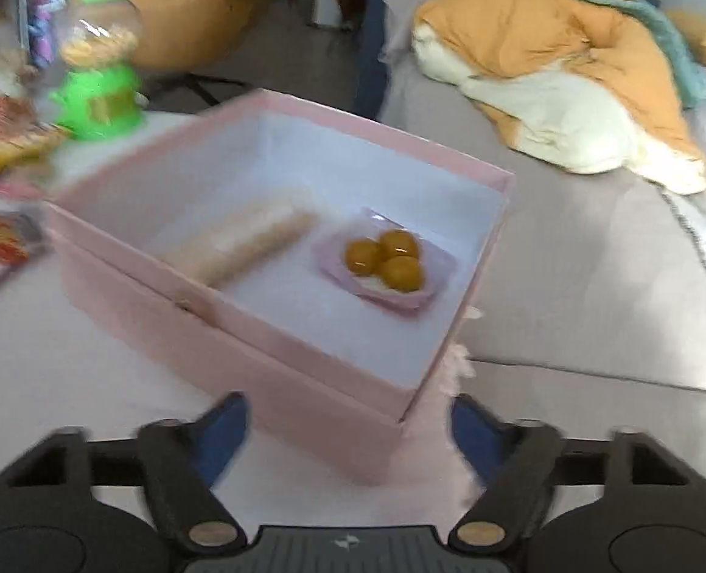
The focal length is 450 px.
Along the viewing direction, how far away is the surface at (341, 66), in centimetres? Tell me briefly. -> Approximately 234.0 cm.
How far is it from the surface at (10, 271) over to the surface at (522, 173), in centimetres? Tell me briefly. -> That's roughly 60.7 cm.
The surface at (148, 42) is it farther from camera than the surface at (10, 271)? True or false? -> True
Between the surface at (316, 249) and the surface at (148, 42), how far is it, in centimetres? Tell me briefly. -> It comes to 144.0 cm.
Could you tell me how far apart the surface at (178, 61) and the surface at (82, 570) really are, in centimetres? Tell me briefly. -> Around 167.8 cm, point to point.
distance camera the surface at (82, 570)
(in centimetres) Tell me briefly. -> The depth is 4.0 cm.
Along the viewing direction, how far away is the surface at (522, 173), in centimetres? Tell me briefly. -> Its depth is about 59.8 cm.
